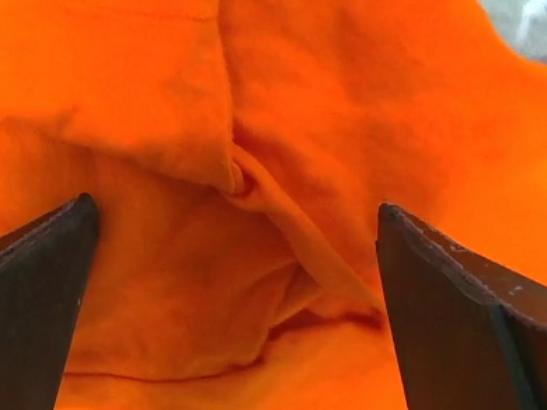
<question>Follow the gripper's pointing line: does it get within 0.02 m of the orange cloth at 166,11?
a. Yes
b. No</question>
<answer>b</answer>
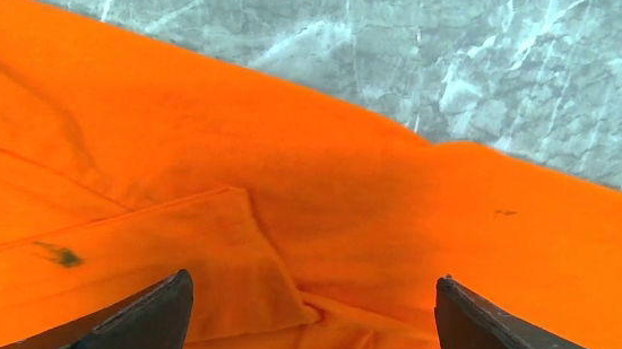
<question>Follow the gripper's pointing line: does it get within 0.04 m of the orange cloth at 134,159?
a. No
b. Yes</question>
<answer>a</answer>
